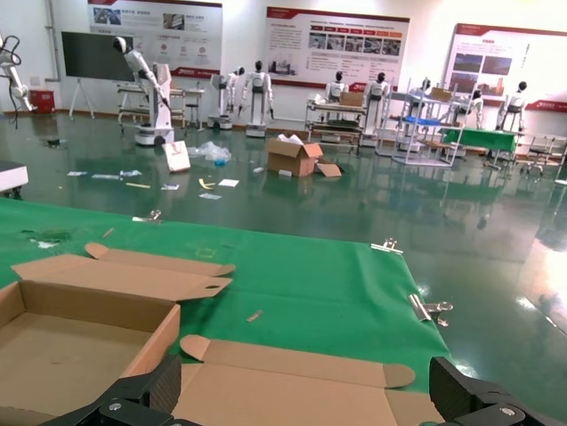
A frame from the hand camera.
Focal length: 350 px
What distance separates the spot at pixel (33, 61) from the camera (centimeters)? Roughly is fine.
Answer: About 609 centimeters
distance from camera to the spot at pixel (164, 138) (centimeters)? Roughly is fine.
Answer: About 517 centimeters
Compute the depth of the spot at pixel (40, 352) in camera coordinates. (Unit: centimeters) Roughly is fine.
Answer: About 43 centimeters
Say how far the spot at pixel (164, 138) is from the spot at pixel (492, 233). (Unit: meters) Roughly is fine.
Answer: About 4.39 meters
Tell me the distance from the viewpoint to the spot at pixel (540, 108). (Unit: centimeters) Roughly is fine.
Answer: About 582 centimeters
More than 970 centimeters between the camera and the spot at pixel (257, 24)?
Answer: No
